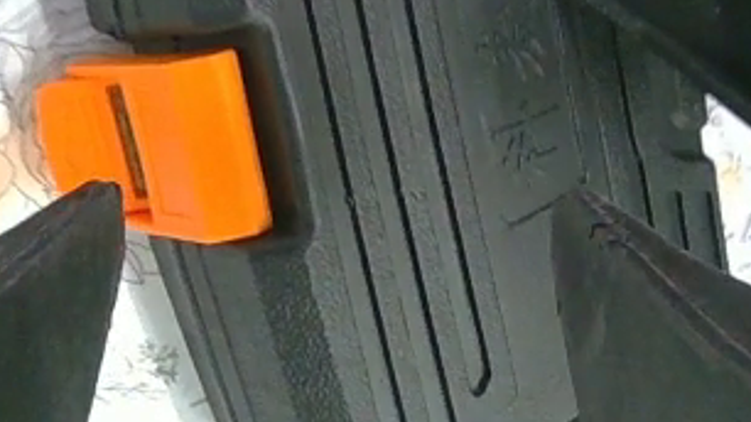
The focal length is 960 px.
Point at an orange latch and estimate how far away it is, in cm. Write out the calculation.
Position in the image: (146, 123)
Opposite edges: (138, 56), (164, 236)
Size in pixels = √((164 − 138)² + (236 − 56)²) = 182 px
True size ≈ 3.7 cm
Depth = focal length × true size / size in pixels = 960 × 3.7 / 182 = 19.5 cm
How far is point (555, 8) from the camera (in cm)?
22.0
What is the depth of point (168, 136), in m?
0.184
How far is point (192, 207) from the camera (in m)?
0.185
